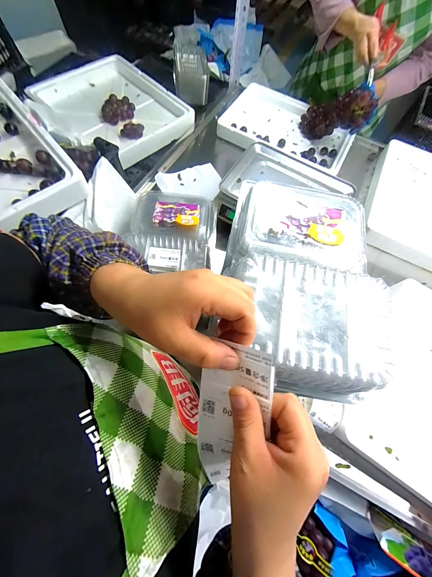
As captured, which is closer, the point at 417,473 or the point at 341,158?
the point at 417,473

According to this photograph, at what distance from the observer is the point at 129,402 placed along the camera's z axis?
23.7 cm

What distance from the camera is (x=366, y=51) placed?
59.7 cm

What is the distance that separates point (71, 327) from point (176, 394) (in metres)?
0.164

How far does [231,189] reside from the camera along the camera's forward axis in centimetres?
62.2

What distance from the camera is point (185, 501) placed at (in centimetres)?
22.1

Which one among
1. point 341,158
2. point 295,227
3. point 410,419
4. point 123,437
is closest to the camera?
point 123,437

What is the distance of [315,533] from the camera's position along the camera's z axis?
1.665 feet

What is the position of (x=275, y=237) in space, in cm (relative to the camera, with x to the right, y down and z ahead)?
(8.5, -7.4, 33.1)

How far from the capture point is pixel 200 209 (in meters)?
0.560

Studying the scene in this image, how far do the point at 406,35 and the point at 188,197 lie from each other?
73.2cm

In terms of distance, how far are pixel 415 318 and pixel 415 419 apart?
23.9 cm

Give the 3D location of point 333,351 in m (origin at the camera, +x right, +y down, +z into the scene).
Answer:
(0.121, 0.065, 0.236)

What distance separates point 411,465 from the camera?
18.40 inches

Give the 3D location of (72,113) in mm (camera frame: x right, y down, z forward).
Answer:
(-478, -582, 767)

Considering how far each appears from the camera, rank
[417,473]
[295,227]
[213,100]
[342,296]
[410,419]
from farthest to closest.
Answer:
[213,100], [410,419], [417,473], [295,227], [342,296]

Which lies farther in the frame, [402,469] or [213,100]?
[213,100]

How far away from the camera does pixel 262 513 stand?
156mm

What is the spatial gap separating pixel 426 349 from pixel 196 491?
640 mm

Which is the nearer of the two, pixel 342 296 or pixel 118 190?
pixel 342 296

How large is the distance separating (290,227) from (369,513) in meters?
0.624

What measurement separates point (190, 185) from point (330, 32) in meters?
0.598

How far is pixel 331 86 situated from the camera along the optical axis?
80.2cm
